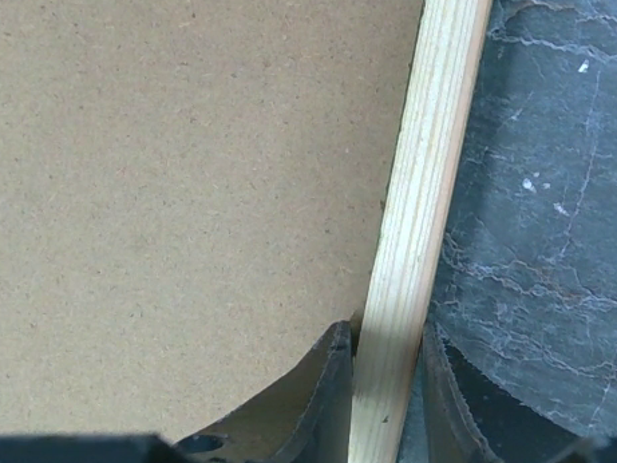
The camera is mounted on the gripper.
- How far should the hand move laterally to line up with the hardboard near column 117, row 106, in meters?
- Estimate: 0.073 m to the left.
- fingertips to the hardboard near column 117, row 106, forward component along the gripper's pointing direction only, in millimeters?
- The hardboard near column 117, row 106 is 50 mm ahead.
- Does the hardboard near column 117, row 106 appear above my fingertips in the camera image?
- Yes.
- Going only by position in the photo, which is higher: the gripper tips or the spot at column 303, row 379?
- The gripper tips are higher in the photo.
